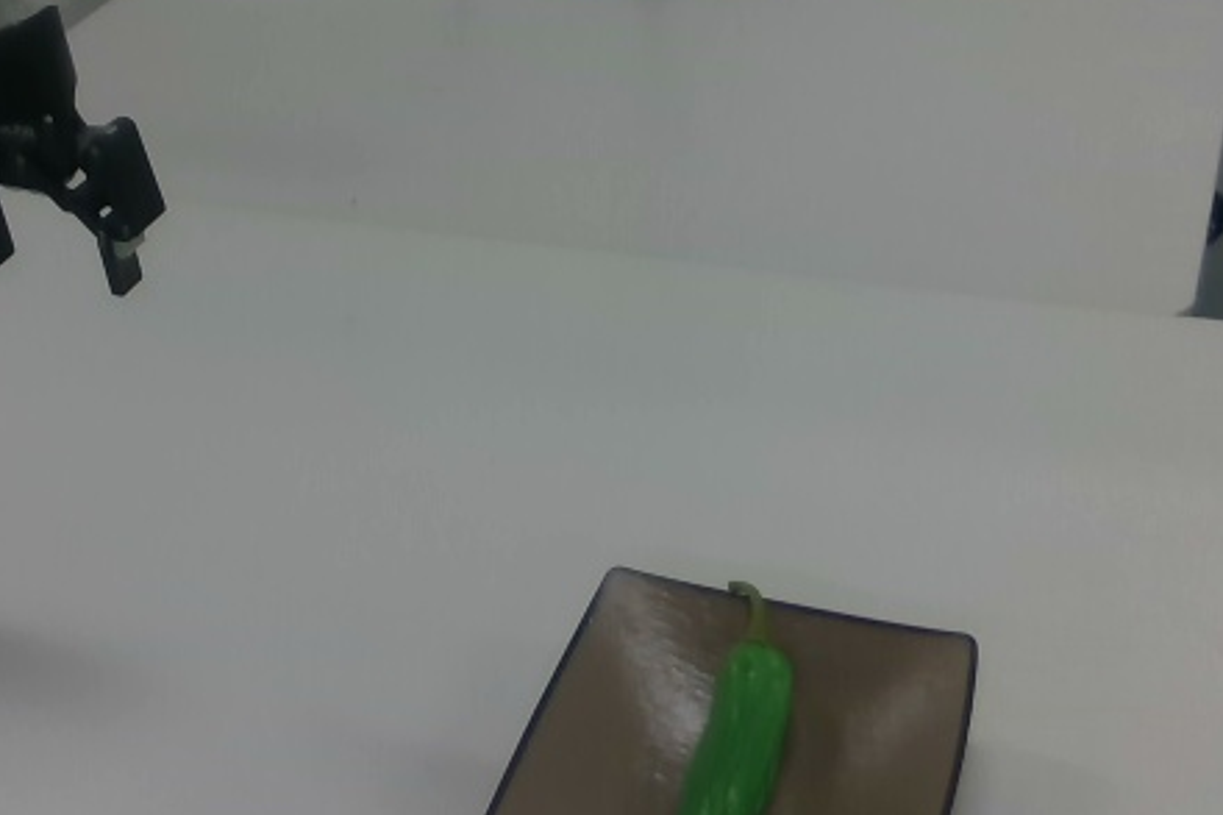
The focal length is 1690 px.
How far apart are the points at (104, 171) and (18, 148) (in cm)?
5.3
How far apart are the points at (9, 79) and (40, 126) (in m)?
0.037
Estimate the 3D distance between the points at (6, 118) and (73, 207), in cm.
6.2
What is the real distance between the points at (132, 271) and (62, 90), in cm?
10.8
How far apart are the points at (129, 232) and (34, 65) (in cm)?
10.0
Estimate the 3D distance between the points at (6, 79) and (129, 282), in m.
0.135
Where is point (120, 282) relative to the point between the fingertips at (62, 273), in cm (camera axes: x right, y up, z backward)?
3.9, -0.5, 3.1
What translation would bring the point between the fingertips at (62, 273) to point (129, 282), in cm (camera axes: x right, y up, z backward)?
4.4, -0.5, 3.4
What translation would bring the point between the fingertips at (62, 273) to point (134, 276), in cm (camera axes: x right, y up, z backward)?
4.7, -0.2, 3.3
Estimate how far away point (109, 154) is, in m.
0.874
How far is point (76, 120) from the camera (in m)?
0.894
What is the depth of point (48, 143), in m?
0.888
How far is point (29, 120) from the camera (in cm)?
88.3
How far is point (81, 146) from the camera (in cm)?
88.8
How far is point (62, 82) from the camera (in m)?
0.879
